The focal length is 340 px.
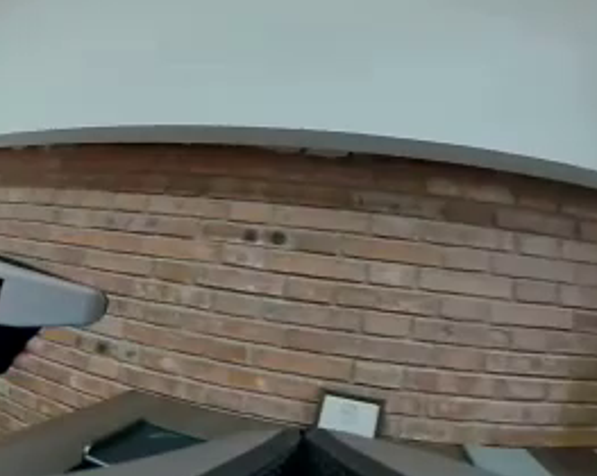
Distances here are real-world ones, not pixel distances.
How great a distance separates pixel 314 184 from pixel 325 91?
0.225 metres

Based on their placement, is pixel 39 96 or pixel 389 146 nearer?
pixel 389 146

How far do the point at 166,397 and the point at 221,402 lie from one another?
0.491 ft

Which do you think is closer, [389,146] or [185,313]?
[389,146]

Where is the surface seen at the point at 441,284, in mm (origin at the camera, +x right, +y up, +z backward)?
(335, -107, -761)

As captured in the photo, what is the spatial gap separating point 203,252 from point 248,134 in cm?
31.4

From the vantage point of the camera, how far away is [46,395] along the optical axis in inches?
33.00

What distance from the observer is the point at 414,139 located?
700 mm

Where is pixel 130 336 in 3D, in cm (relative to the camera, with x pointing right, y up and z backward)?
(-44.8, -25.8, -83.9)

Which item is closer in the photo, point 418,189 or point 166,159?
point 418,189

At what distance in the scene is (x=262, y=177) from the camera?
0.875 m

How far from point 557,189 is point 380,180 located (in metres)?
0.471

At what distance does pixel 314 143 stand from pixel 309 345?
1.567 ft

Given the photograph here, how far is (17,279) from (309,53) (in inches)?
30.97

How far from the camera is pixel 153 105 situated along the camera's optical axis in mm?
812

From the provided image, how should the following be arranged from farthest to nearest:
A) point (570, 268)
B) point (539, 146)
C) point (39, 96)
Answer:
1. point (39, 96)
2. point (570, 268)
3. point (539, 146)

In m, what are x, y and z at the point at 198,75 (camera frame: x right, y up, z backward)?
(-0.249, 0.407, -0.807)

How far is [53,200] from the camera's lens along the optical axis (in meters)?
0.967

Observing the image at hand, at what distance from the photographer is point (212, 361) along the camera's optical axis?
0.797 meters

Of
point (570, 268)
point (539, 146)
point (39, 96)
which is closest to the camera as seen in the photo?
point (539, 146)

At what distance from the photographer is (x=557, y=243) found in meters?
0.735

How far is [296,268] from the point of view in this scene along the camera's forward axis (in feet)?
2.677

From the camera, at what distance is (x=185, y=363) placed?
2.639 feet
